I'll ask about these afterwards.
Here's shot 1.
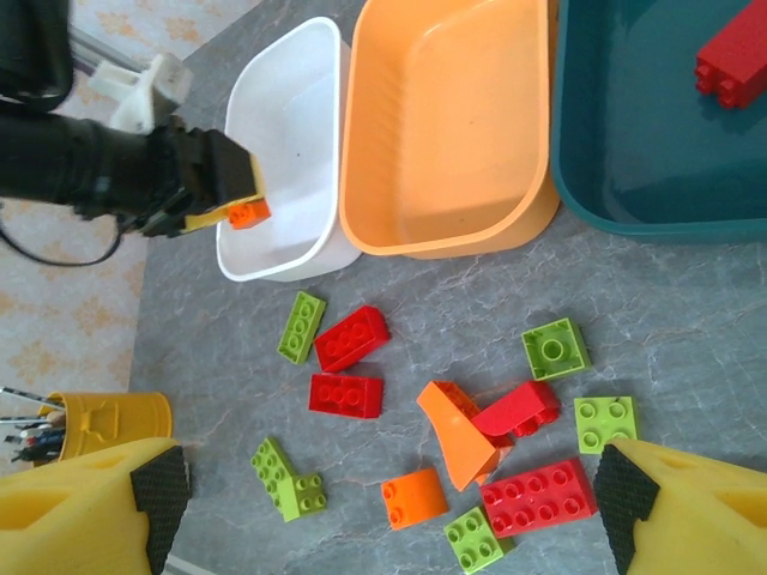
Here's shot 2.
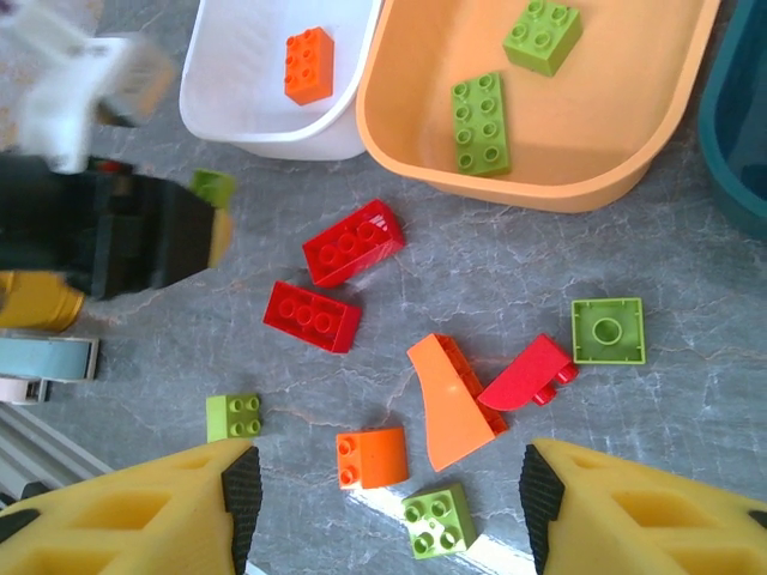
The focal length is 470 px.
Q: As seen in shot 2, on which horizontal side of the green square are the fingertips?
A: Left.
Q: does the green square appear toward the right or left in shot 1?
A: Right.
